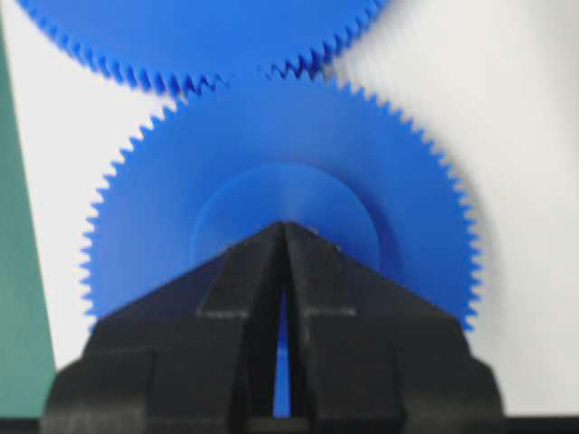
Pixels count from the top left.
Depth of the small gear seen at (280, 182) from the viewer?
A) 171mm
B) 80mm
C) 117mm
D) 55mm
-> A)
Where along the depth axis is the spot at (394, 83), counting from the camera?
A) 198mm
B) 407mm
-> A)
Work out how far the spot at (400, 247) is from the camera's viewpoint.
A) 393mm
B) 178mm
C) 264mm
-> B)
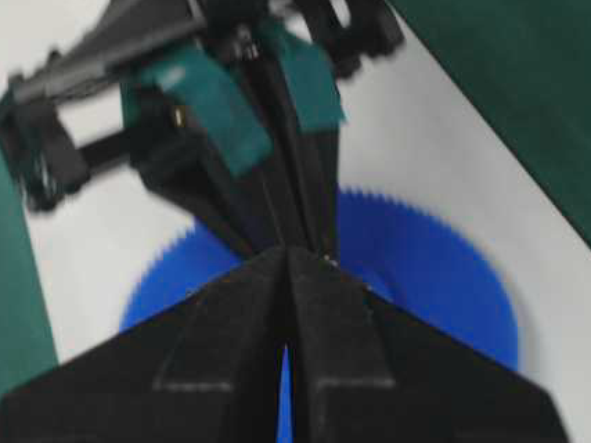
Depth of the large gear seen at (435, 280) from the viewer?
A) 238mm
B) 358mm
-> B)
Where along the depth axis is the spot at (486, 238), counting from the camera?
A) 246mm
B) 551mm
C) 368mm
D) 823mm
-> C)
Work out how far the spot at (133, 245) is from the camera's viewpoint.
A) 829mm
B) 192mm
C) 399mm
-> C)
